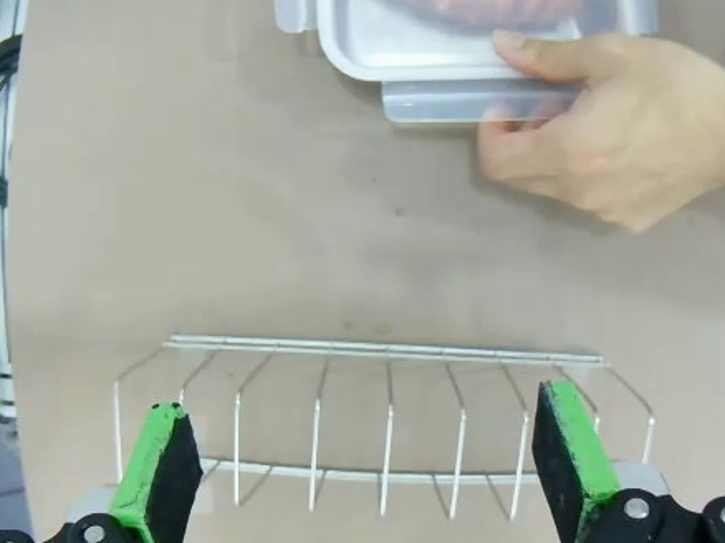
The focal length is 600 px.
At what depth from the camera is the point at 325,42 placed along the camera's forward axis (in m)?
0.35

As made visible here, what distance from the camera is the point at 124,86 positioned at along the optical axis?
1.352 feet

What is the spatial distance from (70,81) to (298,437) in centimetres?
32.1

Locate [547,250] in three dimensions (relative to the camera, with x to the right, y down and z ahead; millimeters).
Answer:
(125, -14, 396)

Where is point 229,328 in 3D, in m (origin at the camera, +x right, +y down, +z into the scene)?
(-0.093, 0.040, 0.411)

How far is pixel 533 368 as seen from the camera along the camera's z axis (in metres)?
0.40

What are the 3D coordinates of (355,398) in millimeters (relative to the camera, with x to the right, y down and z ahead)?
(-5, 87, 407)

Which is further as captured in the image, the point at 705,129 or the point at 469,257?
the point at 469,257

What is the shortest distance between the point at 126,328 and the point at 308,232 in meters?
0.15

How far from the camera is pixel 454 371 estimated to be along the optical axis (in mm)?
403

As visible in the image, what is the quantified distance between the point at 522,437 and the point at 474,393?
48 mm

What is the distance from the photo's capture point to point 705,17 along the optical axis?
0.38 metres

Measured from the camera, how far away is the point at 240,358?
0.41 meters

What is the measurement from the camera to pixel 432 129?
0.40 metres

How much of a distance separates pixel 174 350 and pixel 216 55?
213 millimetres

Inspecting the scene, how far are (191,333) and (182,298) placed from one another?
2.5 cm

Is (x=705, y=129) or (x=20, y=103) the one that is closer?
(x=705, y=129)

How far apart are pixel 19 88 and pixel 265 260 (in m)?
0.25

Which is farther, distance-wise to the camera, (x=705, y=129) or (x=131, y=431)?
(x=131, y=431)

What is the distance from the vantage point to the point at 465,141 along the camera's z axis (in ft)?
1.31

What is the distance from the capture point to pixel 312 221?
1.332 feet
